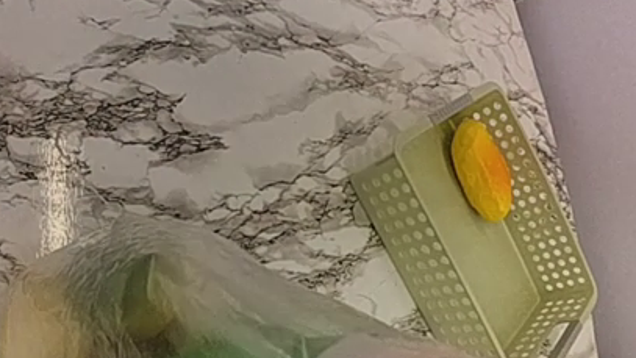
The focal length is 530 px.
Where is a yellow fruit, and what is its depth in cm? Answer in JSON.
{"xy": [483, 174], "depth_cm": 56.9}
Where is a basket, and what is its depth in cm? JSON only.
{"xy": [503, 291], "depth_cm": 59.3}
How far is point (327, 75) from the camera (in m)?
0.541
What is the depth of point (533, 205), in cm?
60.0
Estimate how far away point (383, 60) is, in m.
0.599
